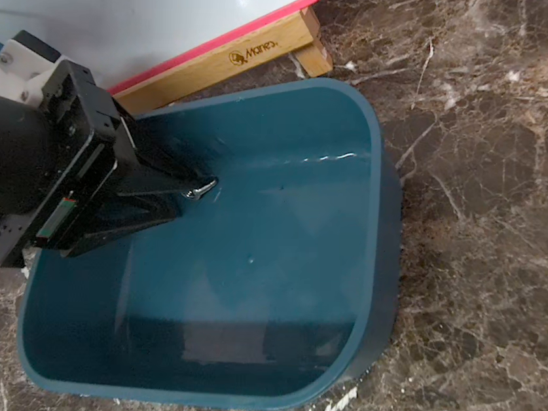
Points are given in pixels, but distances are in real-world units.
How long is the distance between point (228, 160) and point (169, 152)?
43mm

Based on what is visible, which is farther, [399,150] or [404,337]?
[399,150]

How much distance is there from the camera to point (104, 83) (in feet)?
1.274

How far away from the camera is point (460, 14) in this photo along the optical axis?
0.949 ft

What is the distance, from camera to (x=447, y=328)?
0.760 feet

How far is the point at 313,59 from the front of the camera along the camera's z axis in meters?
0.332

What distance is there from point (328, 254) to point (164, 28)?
191 millimetres

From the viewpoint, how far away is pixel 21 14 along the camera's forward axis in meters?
0.366

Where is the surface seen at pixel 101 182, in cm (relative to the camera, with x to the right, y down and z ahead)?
(-8.9, -1.2, 27.8)

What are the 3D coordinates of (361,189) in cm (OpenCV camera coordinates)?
(5.9, -1.0, 28.9)

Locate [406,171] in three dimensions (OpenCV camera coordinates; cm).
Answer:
(8.7, -2.1, 27.7)

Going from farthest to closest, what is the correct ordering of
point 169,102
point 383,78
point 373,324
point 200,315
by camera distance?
point 169,102
point 200,315
point 383,78
point 373,324

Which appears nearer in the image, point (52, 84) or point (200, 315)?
point (52, 84)

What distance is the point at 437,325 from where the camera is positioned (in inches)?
9.27

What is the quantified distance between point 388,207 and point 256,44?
0.151 m

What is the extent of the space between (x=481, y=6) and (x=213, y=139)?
0.687 ft

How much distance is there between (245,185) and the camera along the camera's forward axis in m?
0.349

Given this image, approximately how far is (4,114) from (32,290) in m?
0.118

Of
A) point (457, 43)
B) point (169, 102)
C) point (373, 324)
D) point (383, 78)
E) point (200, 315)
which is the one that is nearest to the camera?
point (373, 324)

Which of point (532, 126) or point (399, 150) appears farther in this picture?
point (399, 150)

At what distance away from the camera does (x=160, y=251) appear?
1.228 ft

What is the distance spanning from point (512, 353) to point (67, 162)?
253 millimetres

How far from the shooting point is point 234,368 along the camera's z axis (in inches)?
11.90
